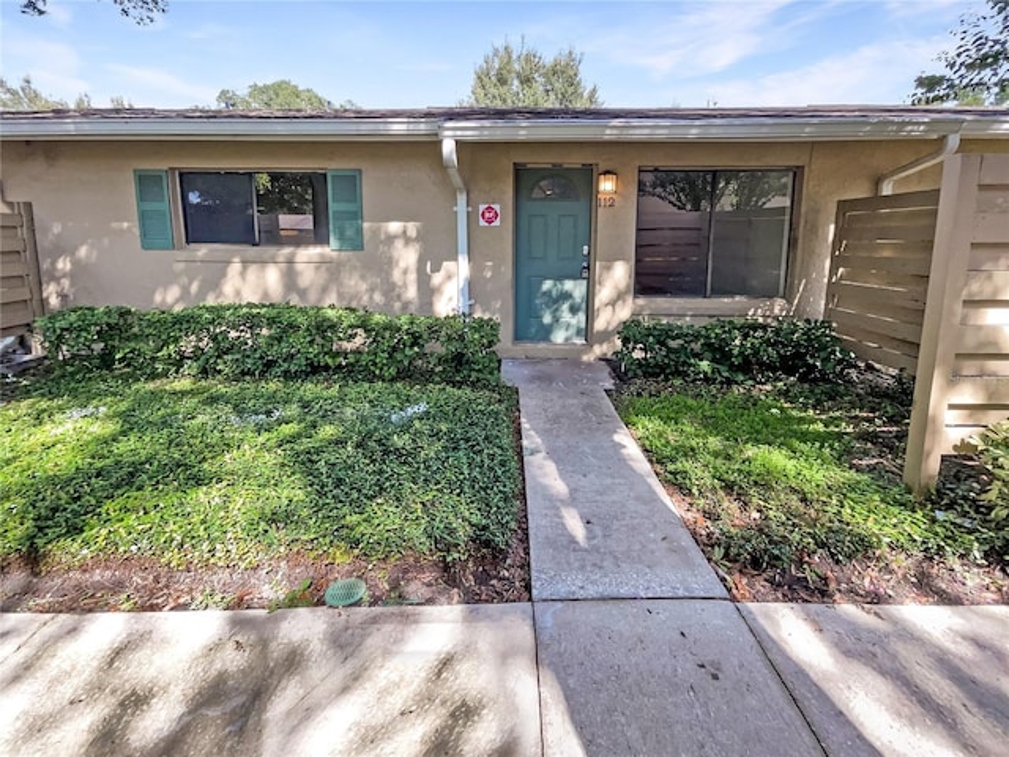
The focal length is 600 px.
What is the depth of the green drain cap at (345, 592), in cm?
253.9
